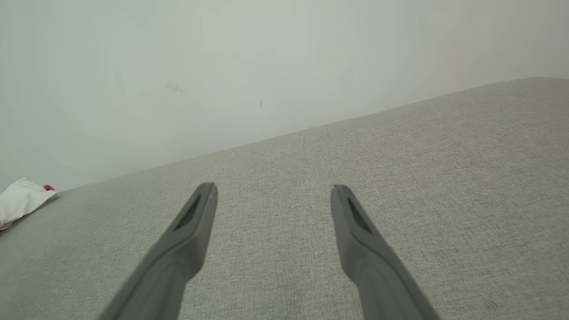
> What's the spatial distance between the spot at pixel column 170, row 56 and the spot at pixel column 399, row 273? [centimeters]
~59.2 centimeters.
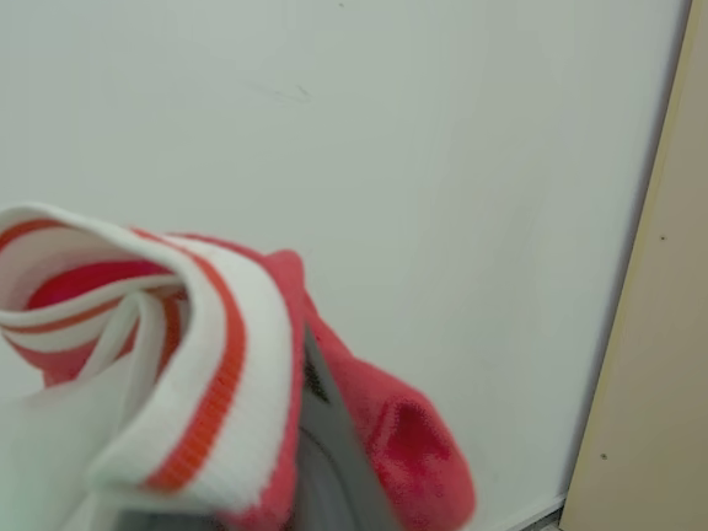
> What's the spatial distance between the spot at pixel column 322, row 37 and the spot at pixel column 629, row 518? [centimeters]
~121.0 centimeters.
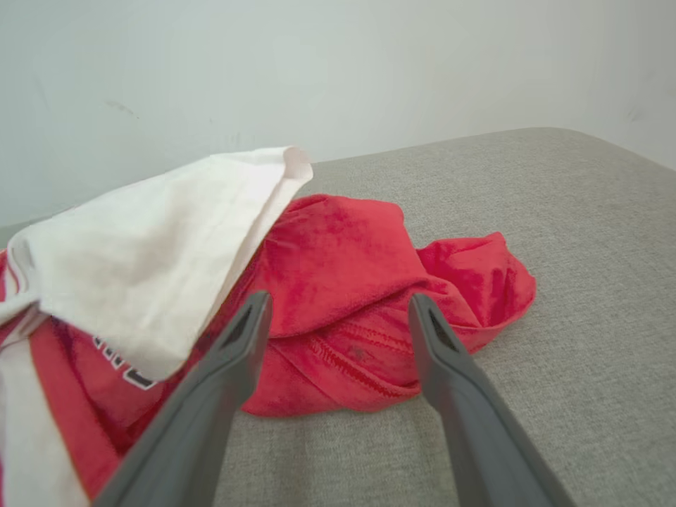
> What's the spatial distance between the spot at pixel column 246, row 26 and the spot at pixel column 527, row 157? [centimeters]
~41.8 centimeters.
